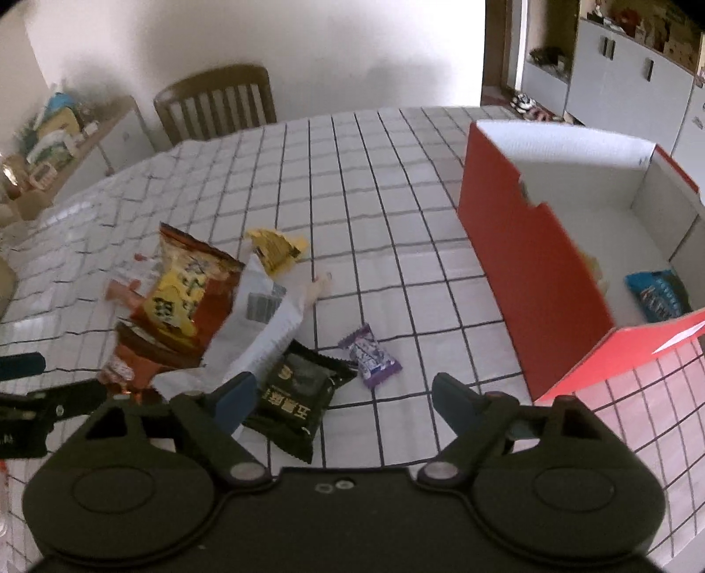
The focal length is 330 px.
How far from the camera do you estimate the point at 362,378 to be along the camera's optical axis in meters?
0.227

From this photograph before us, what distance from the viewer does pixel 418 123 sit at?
1.462ft

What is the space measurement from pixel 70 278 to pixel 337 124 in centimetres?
46.4

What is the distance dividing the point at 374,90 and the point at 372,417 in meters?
1.136

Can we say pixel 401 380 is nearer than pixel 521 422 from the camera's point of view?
No

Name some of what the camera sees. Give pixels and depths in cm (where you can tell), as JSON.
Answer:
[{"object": "black packet", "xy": [300, 397], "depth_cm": 19.6}, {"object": "blue packet", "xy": [659, 295]}, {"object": "red box", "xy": [529, 273], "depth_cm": 19.5}, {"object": "small purple sweet", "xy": [369, 355], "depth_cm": 23.1}]

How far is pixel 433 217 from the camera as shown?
31.8 centimetres

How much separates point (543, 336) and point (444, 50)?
1.149 meters

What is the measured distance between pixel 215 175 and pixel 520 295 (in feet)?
1.346

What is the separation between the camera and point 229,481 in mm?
52

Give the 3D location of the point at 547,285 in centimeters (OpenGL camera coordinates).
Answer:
(12.3, 0.9, -17.5)

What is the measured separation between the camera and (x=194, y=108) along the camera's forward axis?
921 millimetres

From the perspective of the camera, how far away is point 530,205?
7.08 inches

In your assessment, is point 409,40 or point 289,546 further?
point 409,40

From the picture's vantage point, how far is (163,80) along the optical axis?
817mm

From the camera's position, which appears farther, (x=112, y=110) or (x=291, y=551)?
(x=112, y=110)

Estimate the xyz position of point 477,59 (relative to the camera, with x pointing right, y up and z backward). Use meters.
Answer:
(0.480, 0.880, -0.890)

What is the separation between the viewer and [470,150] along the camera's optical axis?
0.812ft
